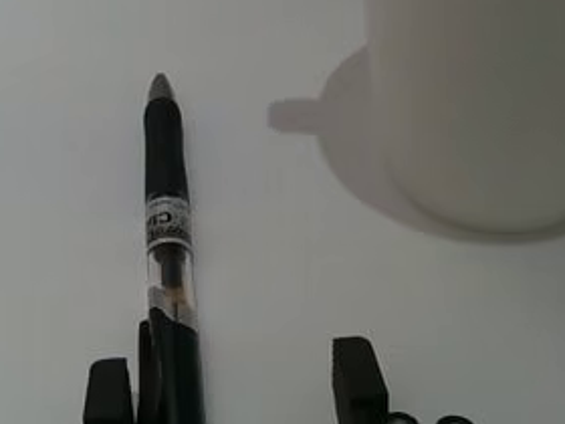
So how far away from us is pixel <491, 208> in this picture? A rough figure will do.
=> approximately 213 millimeters
Pick the farther one: pixel <116, 55> or pixel <390, 142>.
=> pixel <116, 55>
Could you estimate how far pixel <325, 243> is from the camera? A rough figure will do.
=> approximately 226 millimeters
How far does the camera sit from pixel <128, 269>? A rough figure will do.
=> approximately 222 millimeters
Measure how far pixel <325, 243> and pixel <388, 166> are from each other. A rough figure will do.
=> approximately 33 millimeters
Checking: how far is pixel <491, 208> from pixel <128, 269>? A rough figure will do.
=> approximately 99 millimeters
Could you work out the distance between pixel <390, 142> and pixel <116, 55>? A rough figure will do.
=> approximately 110 millimeters
